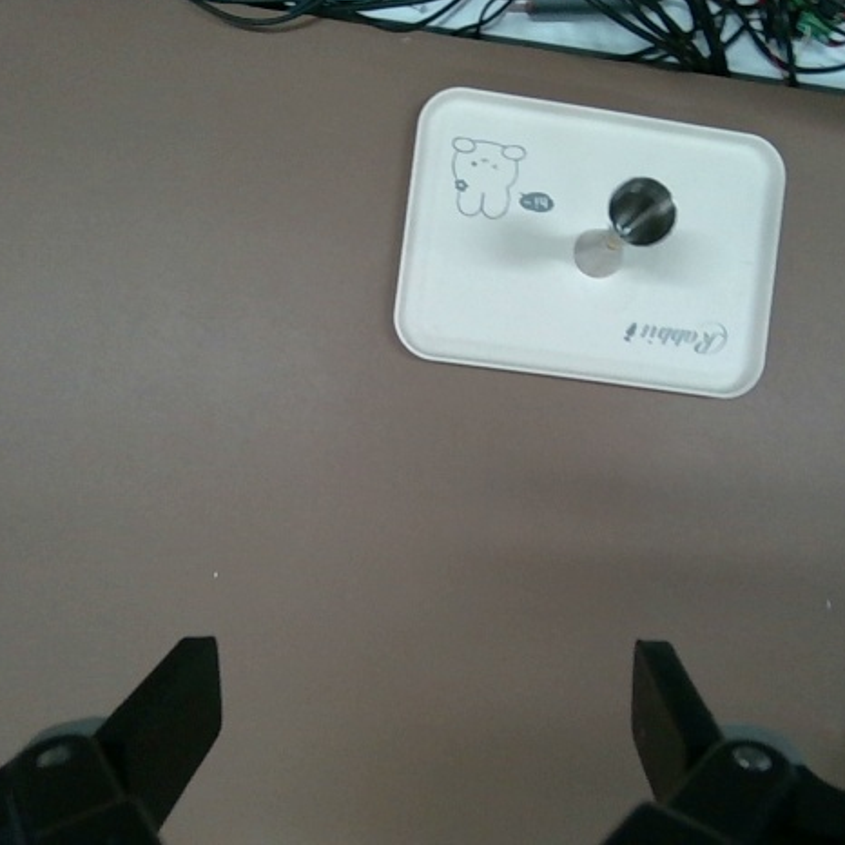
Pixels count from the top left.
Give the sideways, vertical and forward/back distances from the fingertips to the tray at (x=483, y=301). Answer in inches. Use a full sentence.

Your fingertips get to the tray at (x=483, y=301) if you move the hand 0.8 inches to the right, 4.7 inches up and 16.6 inches forward.

